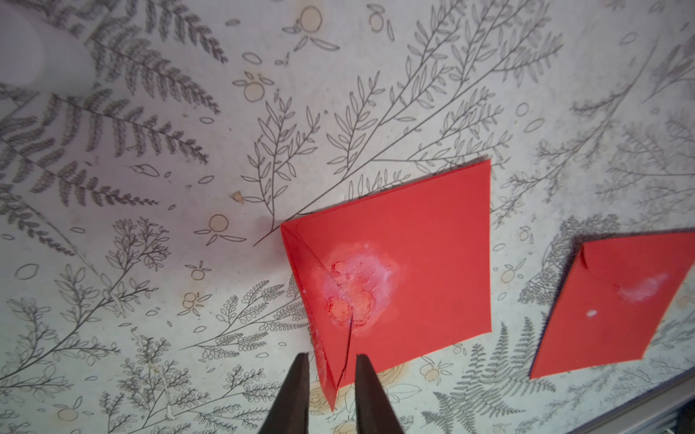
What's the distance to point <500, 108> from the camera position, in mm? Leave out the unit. 114
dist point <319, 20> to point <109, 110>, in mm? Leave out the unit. 84
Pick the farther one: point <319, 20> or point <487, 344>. point <487, 344>
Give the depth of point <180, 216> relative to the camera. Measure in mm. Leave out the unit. 106
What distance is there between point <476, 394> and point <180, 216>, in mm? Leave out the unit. 224
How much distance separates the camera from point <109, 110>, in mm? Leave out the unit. 89
